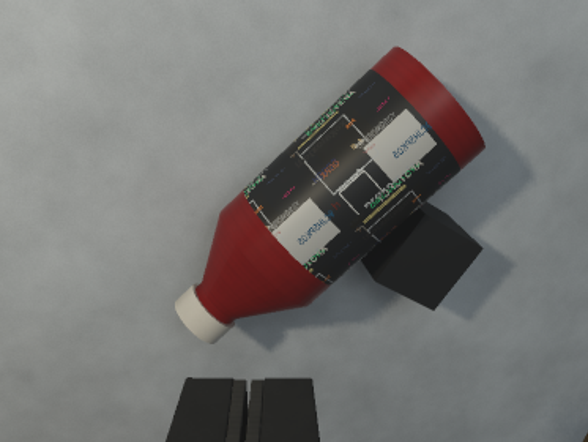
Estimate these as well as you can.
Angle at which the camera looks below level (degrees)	61
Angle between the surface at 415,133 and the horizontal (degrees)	22
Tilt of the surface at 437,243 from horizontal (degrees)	0
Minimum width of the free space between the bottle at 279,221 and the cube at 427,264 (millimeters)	5
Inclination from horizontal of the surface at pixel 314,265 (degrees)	5
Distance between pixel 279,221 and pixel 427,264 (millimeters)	93
